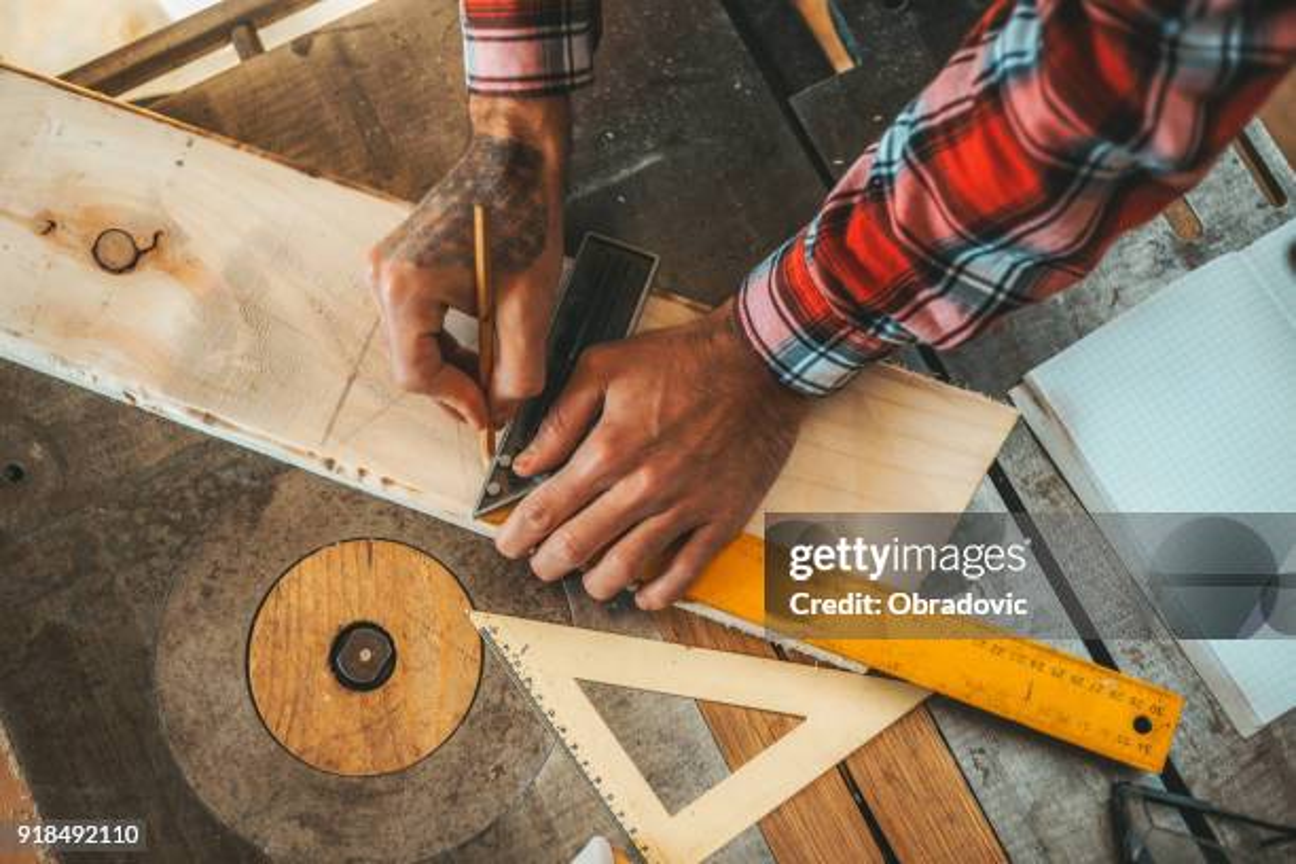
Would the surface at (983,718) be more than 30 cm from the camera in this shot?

yes

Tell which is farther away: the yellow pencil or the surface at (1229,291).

The surface at (1229,291) is further.

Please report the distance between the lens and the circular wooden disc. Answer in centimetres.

About 72.2 cm from the camera.

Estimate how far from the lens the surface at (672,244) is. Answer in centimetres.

77.7 cm or so.

